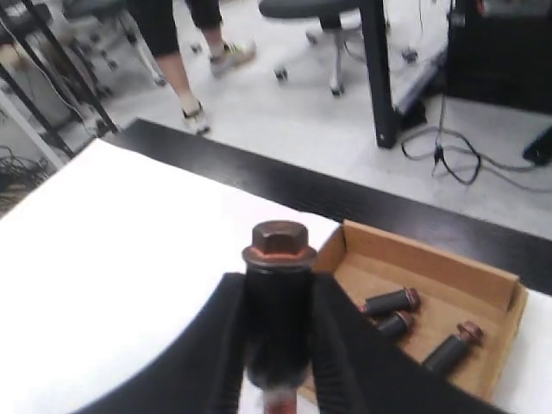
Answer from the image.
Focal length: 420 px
Query: camera distance: the spot at pixel x=379, y=98 less than the spot at pixel x=365, y=284?
A: Yes B: No
Result: B
Query: How far off is the spot at pixel x=435, y=169 from the spot at pixel x=365, y=284?
A: 170 centimeters B: 118 centimeters
Result: B
Query: Identify the one closer to the camera: the spot at pixel x=270, y=30 or the spot at pixel x=328, y=361.
A: the spot at pixel x=328, y=361 B: the spot at pixel x=270, y=30
Result: A
Query: What's the depth of the spot at pixel x=155, y=93 in this frame?
A: 445 centimeters B: 792 centimeters C: 250 centimeters
Result: C
Query: depth check: the spot at pixel x=65, y=285 vs the spot at pixel x=435, y=169, which is farther
A: the spot at pixel x=435, y=169 B: the spot at pixel x=65, y=285
Result: A
